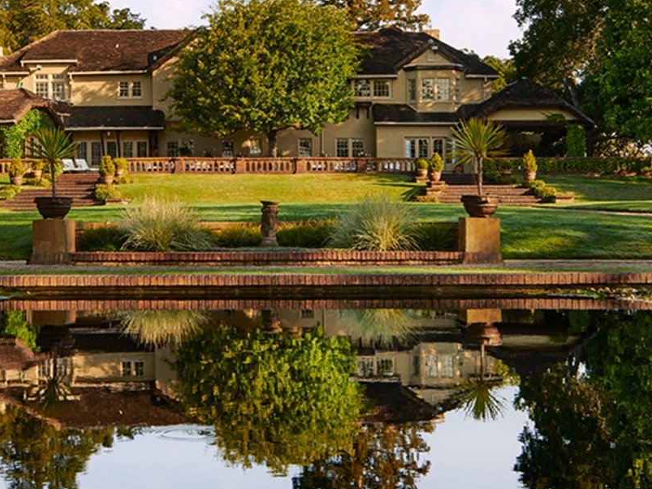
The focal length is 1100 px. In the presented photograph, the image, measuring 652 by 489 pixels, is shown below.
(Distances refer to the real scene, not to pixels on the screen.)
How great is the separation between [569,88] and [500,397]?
68.5 m

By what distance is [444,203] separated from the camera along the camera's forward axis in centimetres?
4076

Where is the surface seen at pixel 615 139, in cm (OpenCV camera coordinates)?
(1605, -587, 6198)

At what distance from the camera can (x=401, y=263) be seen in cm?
2094

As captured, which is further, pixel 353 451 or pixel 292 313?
pixel 292 313

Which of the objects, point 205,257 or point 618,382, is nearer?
point 618,382

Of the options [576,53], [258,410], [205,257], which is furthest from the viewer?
[576,53]

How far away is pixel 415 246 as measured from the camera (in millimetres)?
22133

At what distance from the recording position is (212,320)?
1446cm

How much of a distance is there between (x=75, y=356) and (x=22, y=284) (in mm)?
7118

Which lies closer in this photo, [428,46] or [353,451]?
[353,451]

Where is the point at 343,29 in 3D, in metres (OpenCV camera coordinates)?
(0.94, -11.51, 58.92)

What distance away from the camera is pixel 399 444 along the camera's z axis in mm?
7686

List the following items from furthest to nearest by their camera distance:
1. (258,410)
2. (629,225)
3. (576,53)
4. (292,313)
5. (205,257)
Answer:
(576,53) > (629,225) > (205,257) > (292,313) > (258,410)

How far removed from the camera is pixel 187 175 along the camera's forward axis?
50.2 meters

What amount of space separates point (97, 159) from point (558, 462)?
56862 millimetres

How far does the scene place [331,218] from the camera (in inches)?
920

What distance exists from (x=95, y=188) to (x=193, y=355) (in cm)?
3204

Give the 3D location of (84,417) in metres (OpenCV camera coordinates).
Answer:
(-1.88, 1.34, 8.54)

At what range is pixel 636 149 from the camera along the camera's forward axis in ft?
201

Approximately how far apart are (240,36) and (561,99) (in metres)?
18.3

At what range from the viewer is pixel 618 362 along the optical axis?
36.4 ft

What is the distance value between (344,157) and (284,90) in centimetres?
468
